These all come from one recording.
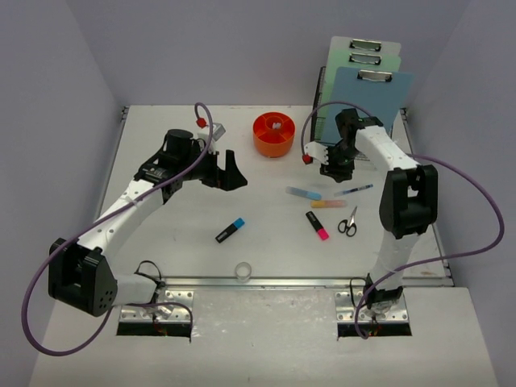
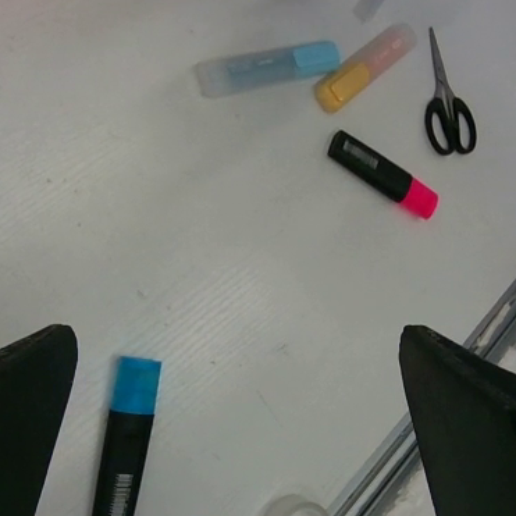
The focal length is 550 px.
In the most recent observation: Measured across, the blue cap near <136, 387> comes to 2.6 cm.
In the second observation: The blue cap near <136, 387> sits 32.2 cm from the camera.
